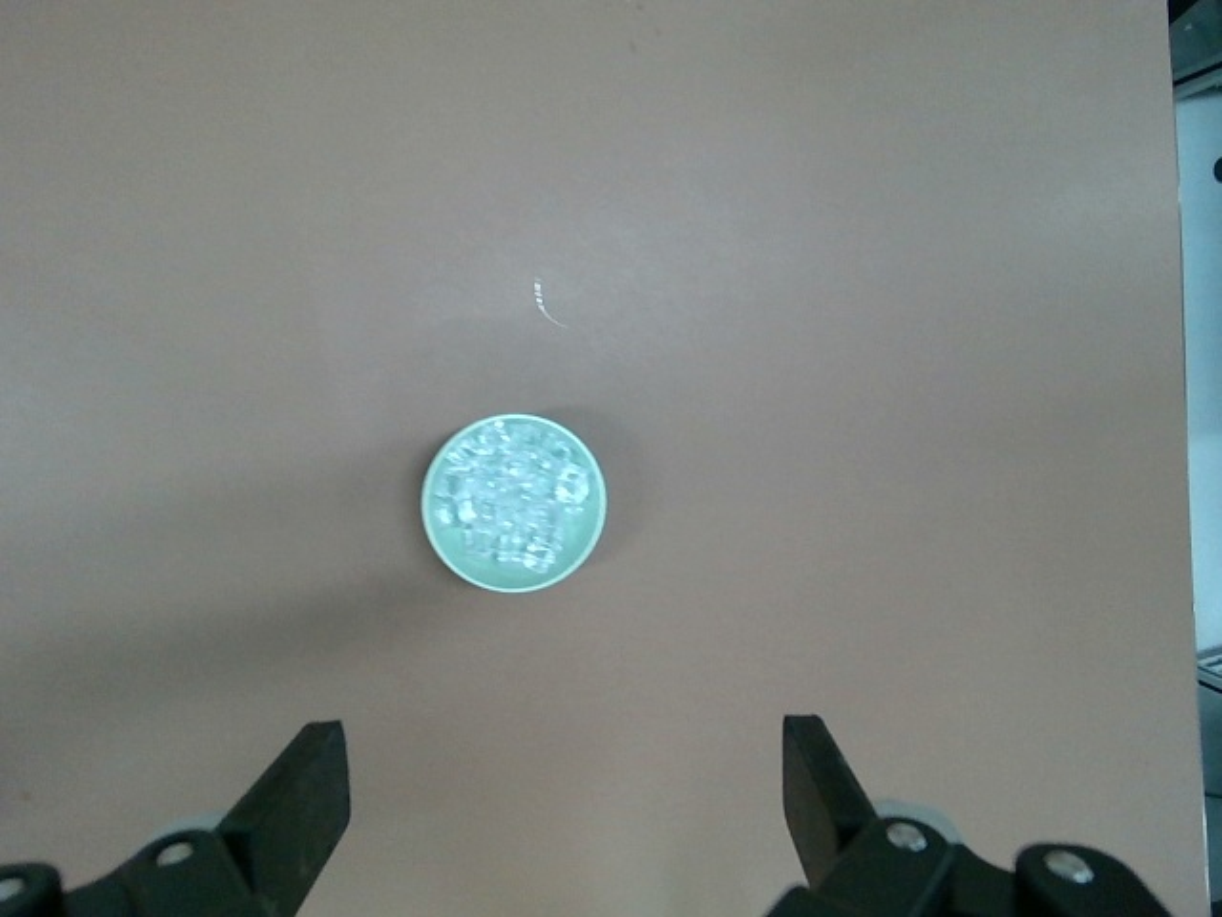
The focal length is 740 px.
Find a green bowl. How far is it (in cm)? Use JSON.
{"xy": [510, 539], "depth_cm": 57.2}
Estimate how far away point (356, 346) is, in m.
0.567
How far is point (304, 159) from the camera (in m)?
0.544
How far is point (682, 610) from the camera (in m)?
0.639
